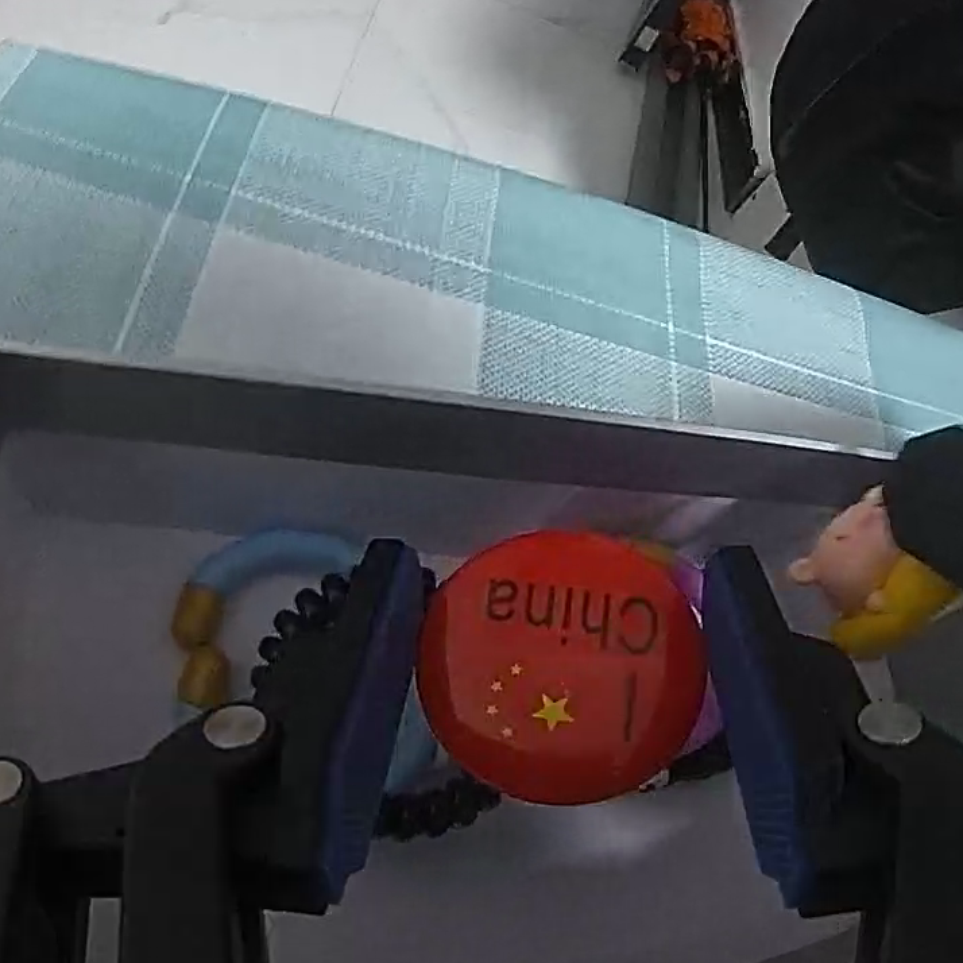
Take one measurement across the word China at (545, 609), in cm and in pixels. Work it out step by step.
Real size ≈ 2.3 cm
Edges: (483, 600), (660, 627)
Size in the image = √((660 - 483)² + (627 - 600)²) = 179 px
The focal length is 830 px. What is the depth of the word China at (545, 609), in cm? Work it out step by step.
Depth = focal length · real size / size in the image = 830 · 2.3 / 179 = 10.7 cm
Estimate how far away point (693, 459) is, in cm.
15.4
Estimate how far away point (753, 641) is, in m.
0.089
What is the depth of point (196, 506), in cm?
14.3
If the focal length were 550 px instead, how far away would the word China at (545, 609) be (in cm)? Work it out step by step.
Depth = focal length · real size / size in the image = 550 · 2.3 / 179 = 7.1 cm
